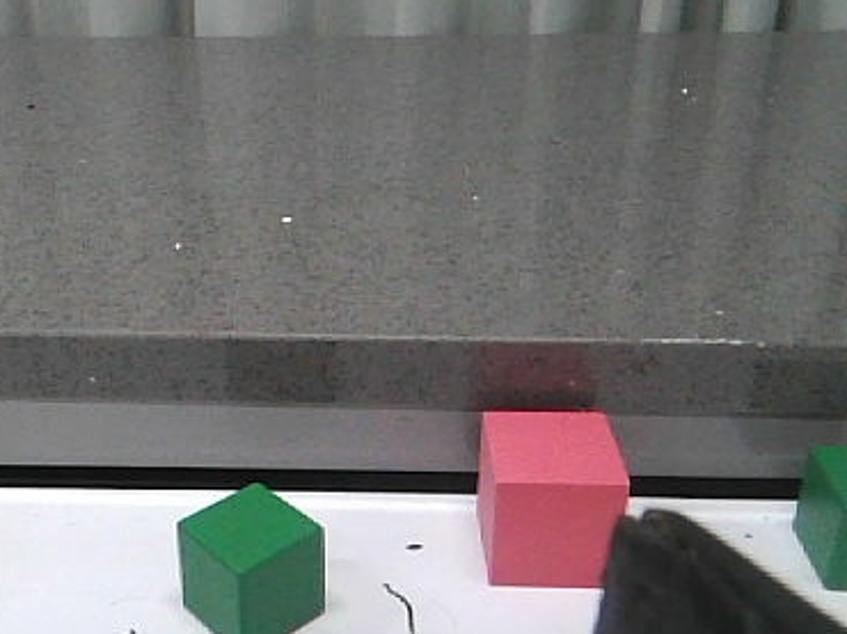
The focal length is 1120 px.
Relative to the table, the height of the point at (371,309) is 9.4 cm.
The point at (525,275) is 9.4 cm above the table.
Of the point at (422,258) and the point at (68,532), the point at (68,532) is lower.
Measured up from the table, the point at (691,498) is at 0.0 cm.
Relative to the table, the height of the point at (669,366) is 8.0 cm.
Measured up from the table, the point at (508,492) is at 5.4 cm.
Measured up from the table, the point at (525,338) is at 9.4 cm.
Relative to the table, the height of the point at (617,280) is 9.4 cm.
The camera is 36.5 cm above the table.
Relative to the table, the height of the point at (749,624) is 30.4 cm.
